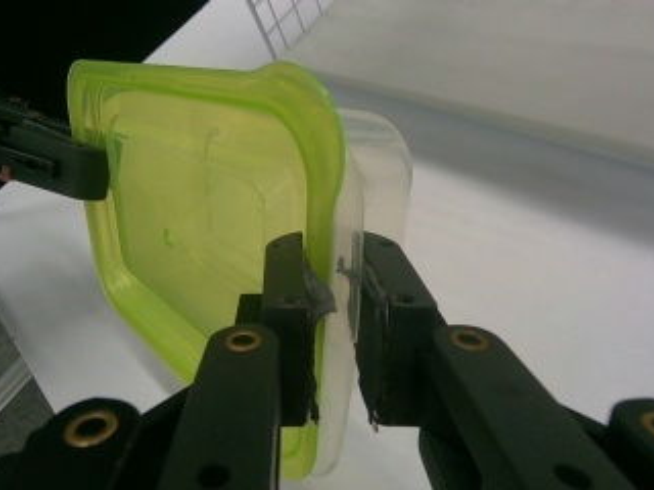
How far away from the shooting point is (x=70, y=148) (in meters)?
0.17

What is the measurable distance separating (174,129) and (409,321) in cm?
12.4

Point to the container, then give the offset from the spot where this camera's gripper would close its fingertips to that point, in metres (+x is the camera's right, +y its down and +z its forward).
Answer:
(207,192), offset (-0.045, -0.028, 0.054)

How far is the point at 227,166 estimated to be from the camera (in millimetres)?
154

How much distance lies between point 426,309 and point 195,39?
1.622 feet

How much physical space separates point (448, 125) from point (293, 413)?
261mm

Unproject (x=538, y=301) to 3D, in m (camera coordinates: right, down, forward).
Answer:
(0.102, 0.027, 0.222)

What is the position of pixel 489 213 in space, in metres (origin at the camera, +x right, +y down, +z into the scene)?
(0.091, -0.018, 0.257)

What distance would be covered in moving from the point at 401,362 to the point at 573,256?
0.19 m

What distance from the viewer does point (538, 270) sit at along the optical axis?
0.757 ft

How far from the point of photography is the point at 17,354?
1230 mm

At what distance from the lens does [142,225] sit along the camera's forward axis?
0.19 m

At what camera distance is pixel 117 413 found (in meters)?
0.06

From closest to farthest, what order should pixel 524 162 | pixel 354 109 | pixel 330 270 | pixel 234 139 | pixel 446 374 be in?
1. pixel 446 374
2. pixel 330 270
3. pixel 234 139
4. pixel 524 162
5. pixel 354 109

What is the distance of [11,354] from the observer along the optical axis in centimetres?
123.6

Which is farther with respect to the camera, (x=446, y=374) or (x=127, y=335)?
(x=127, y=335)

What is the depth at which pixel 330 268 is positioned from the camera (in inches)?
3.64

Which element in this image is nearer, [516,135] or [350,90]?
[516,135]
